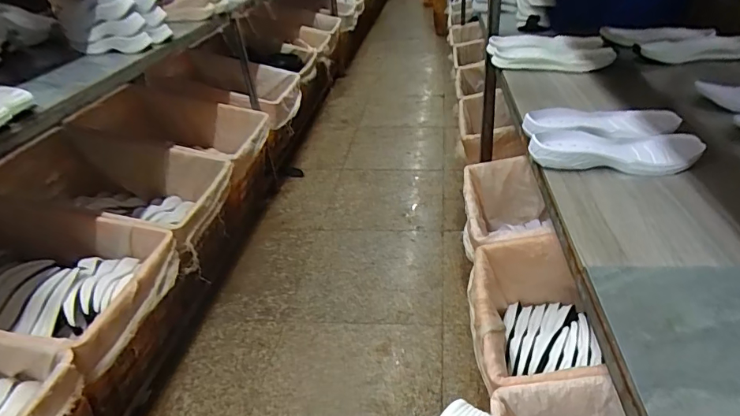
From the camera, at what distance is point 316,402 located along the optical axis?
4.754 feet

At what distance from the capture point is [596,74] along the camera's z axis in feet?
3.856

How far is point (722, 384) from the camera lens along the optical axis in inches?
15.35

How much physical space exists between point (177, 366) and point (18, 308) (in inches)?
21.57

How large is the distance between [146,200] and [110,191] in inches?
5.21

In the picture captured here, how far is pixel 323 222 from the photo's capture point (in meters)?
2.527

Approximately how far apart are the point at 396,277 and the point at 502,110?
957 millimetres

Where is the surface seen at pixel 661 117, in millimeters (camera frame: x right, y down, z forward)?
(550, -171, 825)

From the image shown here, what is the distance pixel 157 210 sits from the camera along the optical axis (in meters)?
1.999

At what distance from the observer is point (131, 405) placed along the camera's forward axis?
1.500m

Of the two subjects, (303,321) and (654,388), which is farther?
(303,321)

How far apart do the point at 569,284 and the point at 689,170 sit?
0.647m

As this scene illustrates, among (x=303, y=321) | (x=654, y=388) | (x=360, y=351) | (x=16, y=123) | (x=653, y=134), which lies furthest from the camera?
(x=303, y=321)

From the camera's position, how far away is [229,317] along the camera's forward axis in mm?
1937

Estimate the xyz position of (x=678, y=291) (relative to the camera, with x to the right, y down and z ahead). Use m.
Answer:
(0.360, 0.098, 0.496)

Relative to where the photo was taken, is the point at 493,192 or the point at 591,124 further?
the point at 493,192

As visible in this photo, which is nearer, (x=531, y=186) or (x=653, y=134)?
(x=653, y=134)

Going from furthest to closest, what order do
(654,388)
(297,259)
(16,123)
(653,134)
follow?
(297,259)
(16,123)
(653,134)
(654,388)

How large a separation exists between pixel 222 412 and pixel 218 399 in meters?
0.055

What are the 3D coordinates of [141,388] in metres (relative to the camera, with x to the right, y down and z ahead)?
(-0.732, 0.591, 1.542)

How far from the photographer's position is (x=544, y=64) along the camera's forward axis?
3.911 feet

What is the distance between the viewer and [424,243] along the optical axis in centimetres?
222.3

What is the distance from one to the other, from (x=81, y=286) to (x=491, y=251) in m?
1.187
